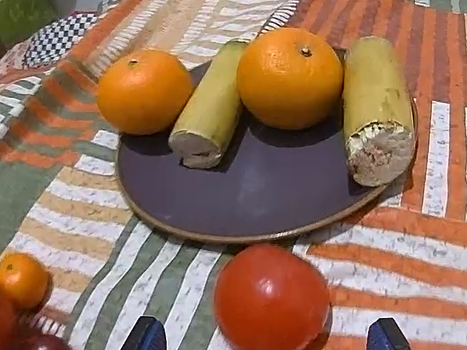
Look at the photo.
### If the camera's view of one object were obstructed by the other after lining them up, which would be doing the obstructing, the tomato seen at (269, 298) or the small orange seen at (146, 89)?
the tomato

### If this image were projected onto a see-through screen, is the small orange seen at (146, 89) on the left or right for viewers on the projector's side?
left

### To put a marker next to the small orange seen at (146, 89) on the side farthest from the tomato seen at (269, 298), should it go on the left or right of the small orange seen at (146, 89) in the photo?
left

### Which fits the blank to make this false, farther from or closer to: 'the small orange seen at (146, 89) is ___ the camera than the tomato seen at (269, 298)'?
closer to

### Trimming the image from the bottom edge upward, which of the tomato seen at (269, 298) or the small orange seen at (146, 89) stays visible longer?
the small orange

